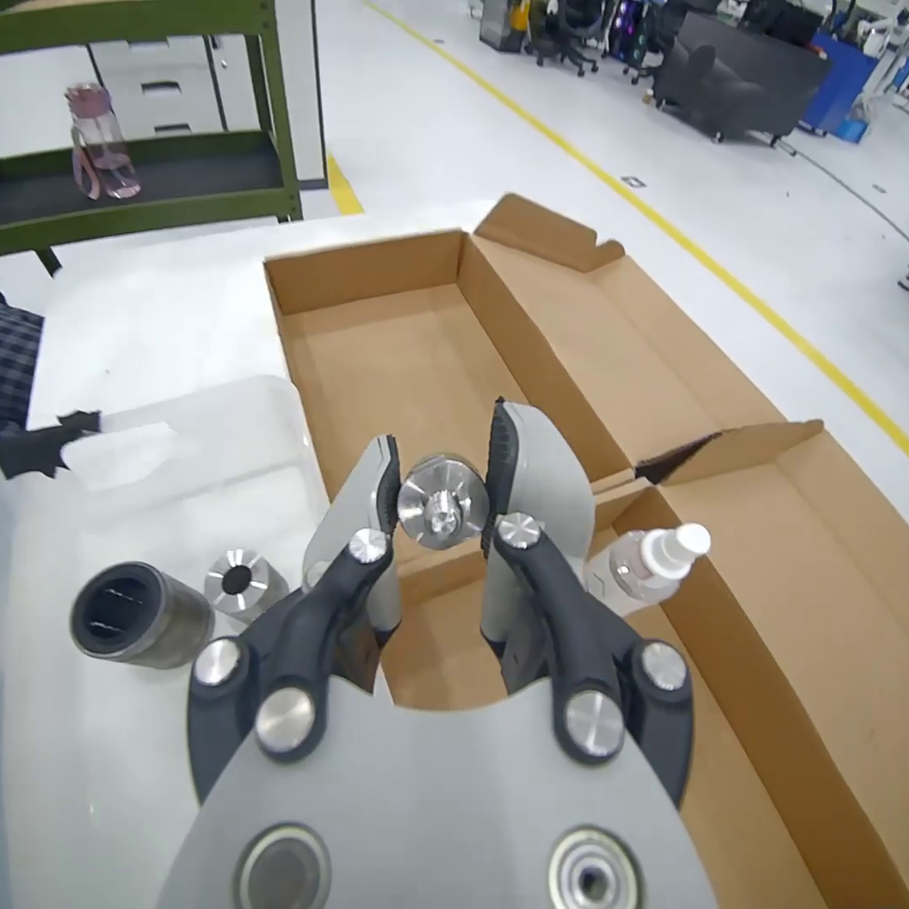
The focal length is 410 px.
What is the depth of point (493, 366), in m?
0.431
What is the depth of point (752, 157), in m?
2.895
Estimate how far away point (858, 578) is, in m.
0.337
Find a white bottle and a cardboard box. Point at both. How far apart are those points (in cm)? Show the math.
White bottle: at (642, 566), depth ≈ 21.4 cm
Cardboard box: at (861, 730), depth ≈ 22.7 cm
Difference across the image ≈ 19.0 cm
Depth difference = 22.7 − 21.4 = 1.3 cm
Distance = √(difference across the image² + depth difference²) = √(19.0² + 1.3²) = 19.0 cm
